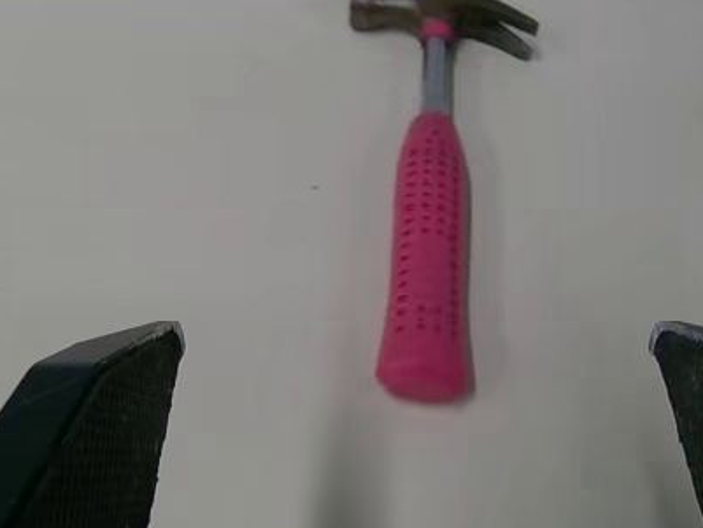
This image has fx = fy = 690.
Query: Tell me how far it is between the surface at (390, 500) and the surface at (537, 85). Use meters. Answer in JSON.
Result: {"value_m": 0.170}
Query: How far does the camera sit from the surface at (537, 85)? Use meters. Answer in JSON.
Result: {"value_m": 0.262}
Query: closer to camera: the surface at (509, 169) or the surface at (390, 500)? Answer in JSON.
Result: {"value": "surface at (390, 500)"}
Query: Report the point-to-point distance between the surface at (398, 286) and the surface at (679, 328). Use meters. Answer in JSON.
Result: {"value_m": 0.100}
